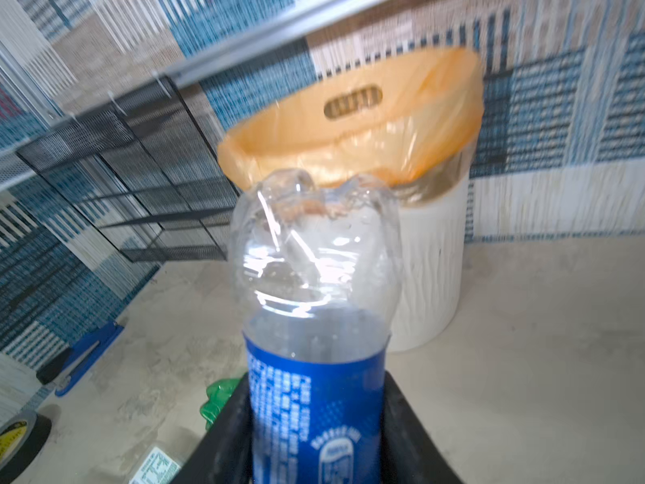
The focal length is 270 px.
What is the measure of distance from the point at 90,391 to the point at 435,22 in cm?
80.6

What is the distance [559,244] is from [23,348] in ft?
3.387

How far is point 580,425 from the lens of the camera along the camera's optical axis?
0.911ft

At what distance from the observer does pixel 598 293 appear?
0.361 metres

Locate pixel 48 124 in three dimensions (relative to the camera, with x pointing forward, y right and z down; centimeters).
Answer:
(59.5, -61.8, -25.0)

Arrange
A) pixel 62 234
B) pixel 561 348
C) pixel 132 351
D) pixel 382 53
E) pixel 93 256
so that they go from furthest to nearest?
pixel 93 256 > pixel 62 234 > pixel 132 351 > pixel 382 53 > pixel 561 348

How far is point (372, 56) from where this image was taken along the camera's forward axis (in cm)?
37.8

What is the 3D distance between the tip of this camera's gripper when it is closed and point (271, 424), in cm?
2.8

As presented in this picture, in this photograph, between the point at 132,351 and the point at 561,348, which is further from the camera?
the point at 132,351

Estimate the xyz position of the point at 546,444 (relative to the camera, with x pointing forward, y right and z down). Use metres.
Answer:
(0.275, 0.219, 0.185)

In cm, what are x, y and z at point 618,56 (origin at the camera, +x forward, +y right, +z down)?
(31.3, 33.3, -19.6)

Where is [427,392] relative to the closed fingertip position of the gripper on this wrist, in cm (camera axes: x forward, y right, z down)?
(24.4, 13.2, 12.2)

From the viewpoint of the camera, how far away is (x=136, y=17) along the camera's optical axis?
423mm

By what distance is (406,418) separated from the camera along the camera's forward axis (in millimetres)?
75

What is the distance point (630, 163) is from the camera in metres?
0.370

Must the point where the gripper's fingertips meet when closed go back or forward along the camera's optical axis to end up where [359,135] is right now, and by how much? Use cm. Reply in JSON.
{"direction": "forward", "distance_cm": 9.6}

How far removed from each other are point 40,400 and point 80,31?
2.237 ft

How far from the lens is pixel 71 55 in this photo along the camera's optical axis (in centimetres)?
49.9

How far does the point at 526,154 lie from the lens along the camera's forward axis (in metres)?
0.401

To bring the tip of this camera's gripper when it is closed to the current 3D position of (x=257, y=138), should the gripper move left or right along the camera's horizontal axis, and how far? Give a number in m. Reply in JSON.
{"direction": "left", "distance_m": 0.081}

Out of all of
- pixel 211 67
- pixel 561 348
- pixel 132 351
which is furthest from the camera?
pixel 132 351

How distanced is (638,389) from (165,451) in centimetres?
53.4

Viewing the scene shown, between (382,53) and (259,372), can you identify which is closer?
(259,372)

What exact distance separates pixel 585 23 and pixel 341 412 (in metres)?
0.454

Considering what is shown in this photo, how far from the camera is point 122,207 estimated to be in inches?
28.15

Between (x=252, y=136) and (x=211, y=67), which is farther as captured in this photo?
(x=211, y=67)

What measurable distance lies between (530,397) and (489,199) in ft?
0.898
